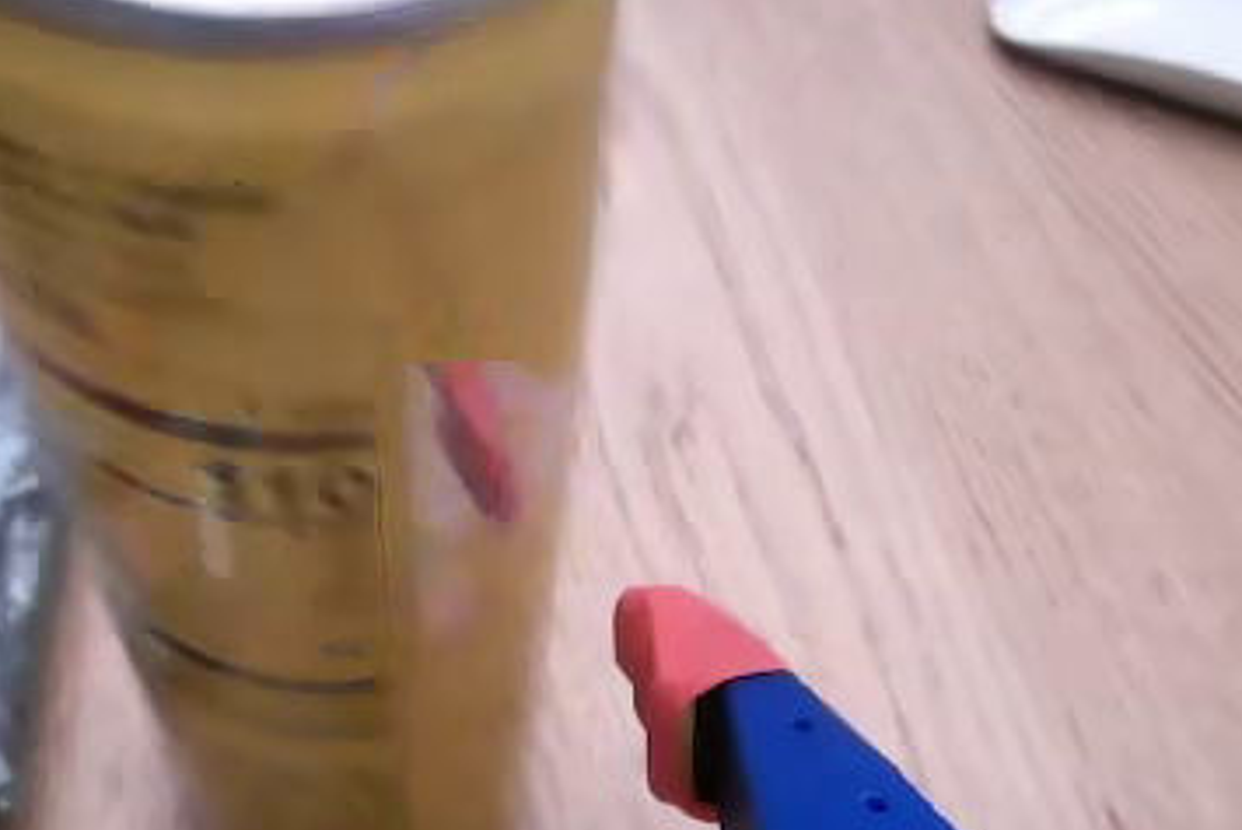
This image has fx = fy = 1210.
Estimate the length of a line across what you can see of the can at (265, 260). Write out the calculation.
True size ≈ 5.7 cm
Opposite edges: (24, 359), (601, 123)
Size in the image = √((601 - 24)² + (359 - 123)²) = 623 px
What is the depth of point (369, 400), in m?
0.110
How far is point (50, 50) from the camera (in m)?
0.087
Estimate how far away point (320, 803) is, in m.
0.164
